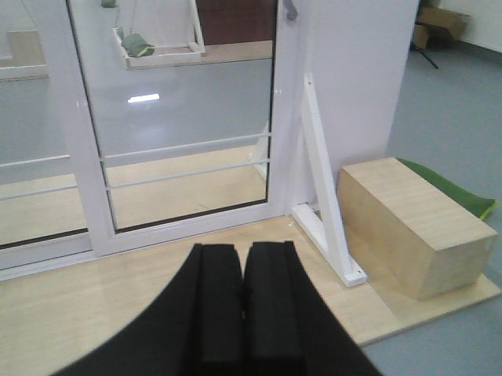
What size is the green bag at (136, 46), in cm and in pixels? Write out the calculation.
Physical size ~ 6.1 cm
Edge pixels: (129, 56), (143, 39)
Apparent size = sqrt((143 - 129)**2 + (56 - 39)**2) = 22 px
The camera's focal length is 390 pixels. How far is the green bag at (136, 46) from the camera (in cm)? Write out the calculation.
Depth = focal length * physical size / apparent size = 390 * 6.1 / 22 = 108.1 cm
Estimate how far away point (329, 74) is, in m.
1.309
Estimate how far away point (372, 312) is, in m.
1.154
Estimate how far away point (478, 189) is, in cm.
177.1
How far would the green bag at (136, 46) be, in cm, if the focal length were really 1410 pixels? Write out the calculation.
Depth = focal length * physical size / apparent size = 1410 * 6.1 / 22 = 391.0 cm
